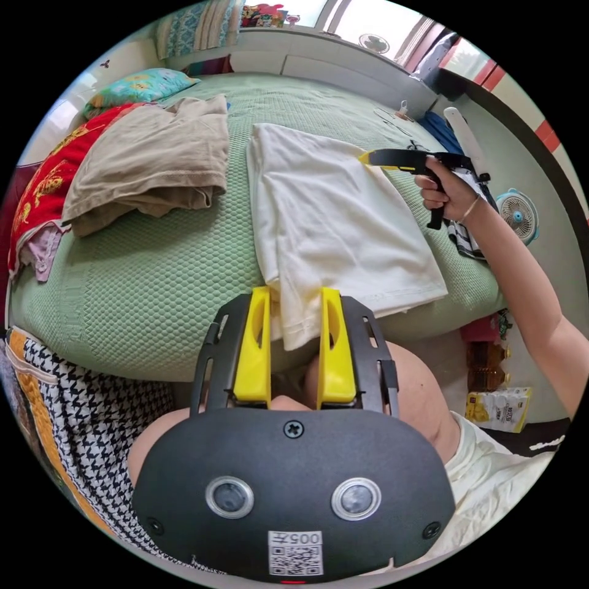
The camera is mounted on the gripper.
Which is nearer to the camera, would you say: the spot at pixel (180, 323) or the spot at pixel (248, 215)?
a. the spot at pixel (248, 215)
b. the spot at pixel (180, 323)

b.

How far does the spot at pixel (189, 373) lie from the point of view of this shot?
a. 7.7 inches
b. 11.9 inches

a.

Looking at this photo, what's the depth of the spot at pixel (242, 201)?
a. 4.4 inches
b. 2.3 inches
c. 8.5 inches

c.

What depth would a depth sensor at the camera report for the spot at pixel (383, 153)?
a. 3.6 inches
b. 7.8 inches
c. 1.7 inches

b.

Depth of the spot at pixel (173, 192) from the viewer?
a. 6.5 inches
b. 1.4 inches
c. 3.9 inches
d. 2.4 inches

a.

